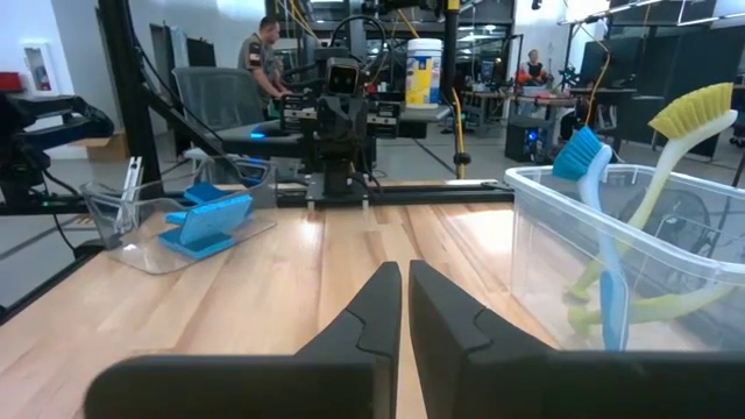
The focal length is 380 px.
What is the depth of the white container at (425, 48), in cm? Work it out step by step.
Physical size ~ 9.9 cm
Edge pixels: (408, 73), (439, 74)
Size in pixels = sqrt((439 - 408)**2 + (74 - 73)**2) = 31 px
Depth = focal length * physical size / size in pixels = 380 * 9.9 / 31 = 121.4 cm
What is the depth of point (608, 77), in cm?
432.0
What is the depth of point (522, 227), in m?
0.423
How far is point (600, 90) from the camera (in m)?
3.981
